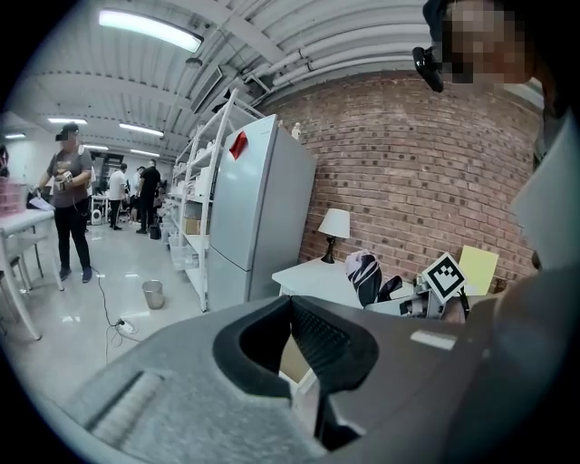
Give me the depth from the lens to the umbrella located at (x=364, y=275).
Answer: 25.0 cm.
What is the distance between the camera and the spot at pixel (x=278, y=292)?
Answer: 100.6 cm.
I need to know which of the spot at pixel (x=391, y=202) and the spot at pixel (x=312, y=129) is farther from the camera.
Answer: The spot at pixel (x=312, y=129).
